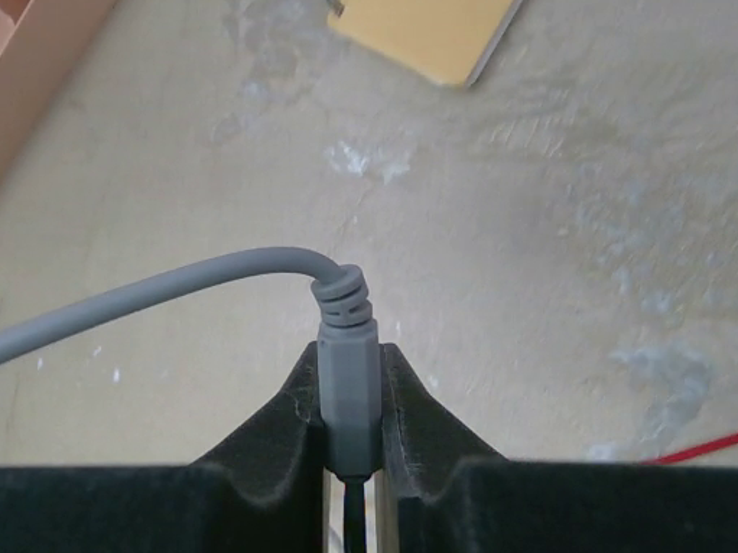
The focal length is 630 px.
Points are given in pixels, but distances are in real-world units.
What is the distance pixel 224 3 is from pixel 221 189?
0.339 ft

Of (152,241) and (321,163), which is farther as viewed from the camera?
(152,241)

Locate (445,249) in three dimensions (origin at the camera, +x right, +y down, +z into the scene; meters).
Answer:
(0.032, -0.011, 0.262)

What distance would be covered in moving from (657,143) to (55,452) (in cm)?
36.0

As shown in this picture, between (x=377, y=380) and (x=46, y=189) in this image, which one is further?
(x=46, y=189)

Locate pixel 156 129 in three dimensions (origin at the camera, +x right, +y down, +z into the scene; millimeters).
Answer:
(-121, -83, 355)

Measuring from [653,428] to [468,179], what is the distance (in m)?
0.118

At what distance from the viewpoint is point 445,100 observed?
269mm

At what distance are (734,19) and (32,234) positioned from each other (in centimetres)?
39.5

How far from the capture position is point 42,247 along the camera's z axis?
1.298 feet

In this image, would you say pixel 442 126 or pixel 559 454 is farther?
pixel 442 126

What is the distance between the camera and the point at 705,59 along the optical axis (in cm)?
22.2

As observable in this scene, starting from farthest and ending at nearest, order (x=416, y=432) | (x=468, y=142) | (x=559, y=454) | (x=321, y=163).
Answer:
1. (x=321, y=163)
2. (x=468, y=142)
3. (x=559, y=454)
4. (x=416, y=432)

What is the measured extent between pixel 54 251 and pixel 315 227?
0.197 metres

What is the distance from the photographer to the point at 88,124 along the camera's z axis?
1.263 ft

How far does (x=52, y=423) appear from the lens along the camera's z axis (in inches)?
14.69

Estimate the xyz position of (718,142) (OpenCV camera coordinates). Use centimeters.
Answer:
(12.0, -4.6, 21.7)

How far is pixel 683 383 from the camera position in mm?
214

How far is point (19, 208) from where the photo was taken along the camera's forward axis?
411mm

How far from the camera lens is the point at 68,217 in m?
0.385

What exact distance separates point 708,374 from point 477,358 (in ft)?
0.268

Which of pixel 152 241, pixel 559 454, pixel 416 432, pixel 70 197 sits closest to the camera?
pixel 416 432

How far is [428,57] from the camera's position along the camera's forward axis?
266 millimetres
